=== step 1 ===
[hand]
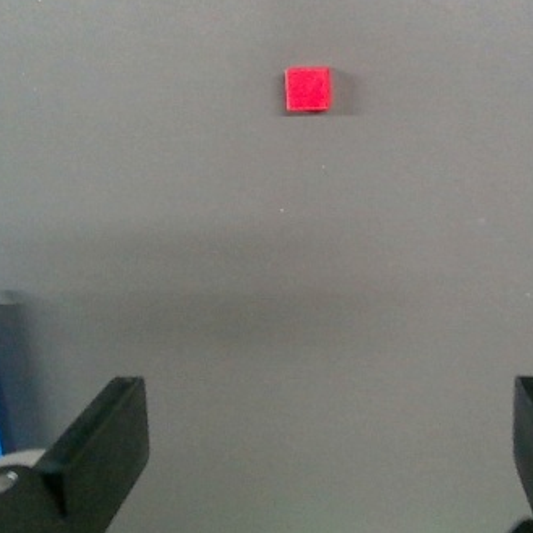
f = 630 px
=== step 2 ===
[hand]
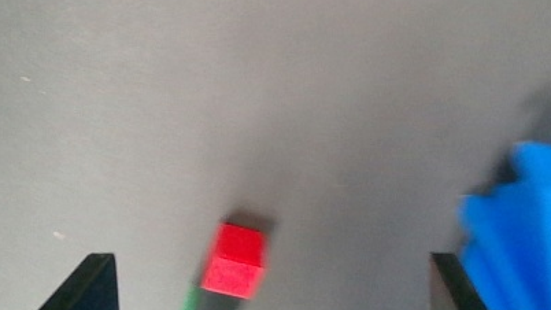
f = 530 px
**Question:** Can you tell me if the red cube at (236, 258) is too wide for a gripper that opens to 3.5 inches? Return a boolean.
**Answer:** False

